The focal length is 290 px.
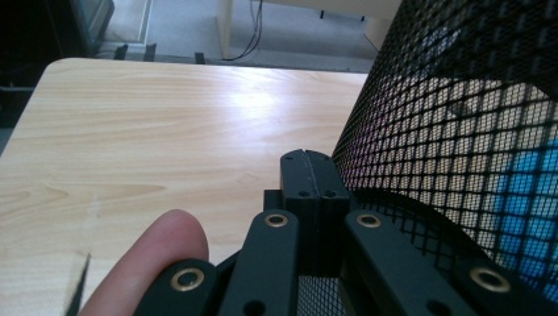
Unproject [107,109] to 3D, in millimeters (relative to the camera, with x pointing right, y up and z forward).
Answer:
(-174, 48, 289)

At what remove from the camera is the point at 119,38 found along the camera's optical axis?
4.978 ft

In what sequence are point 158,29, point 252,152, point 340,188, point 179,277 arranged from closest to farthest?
point 179,277
point 340,188
point 252,152
point 158,29

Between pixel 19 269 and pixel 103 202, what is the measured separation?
0.06 meters

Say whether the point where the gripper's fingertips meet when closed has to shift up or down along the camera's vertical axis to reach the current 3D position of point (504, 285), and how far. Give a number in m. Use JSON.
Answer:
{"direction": "down", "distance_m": 0.017}

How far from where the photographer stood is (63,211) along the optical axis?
0.698ft

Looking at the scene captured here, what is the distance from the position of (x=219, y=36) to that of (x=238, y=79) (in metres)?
1.54

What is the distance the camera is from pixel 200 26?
1784 mm

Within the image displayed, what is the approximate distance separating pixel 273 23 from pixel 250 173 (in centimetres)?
200.7

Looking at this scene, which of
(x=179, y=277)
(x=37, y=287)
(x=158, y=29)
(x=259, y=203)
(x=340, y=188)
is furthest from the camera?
(x=158, y=29)

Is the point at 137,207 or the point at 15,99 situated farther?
the point at 15,99

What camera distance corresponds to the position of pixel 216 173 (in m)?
0.27

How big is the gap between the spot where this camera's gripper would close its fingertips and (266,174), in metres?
0.17

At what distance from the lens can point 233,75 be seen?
373mm

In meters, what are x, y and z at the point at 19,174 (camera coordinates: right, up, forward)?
(-0.205, -0.014, 0.224)

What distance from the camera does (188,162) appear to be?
0.27 meters

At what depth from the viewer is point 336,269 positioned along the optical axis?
8.3 centimetres

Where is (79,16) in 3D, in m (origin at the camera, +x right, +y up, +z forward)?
(-0.755, 0.537, 1.077)

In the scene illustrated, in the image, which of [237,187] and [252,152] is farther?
[252,152]

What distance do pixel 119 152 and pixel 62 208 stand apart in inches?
2.55

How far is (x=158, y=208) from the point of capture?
230 mm

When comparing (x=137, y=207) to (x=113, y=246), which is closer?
(x=113, y=246)

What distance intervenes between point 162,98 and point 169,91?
0.01m

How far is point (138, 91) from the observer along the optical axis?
316 mm

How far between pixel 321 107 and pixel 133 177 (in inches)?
9.10

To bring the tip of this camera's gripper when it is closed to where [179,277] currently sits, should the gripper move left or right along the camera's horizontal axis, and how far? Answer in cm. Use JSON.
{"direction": "left", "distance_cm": 3.0}

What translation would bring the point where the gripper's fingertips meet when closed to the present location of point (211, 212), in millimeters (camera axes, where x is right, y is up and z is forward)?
(-66, -39, 125)
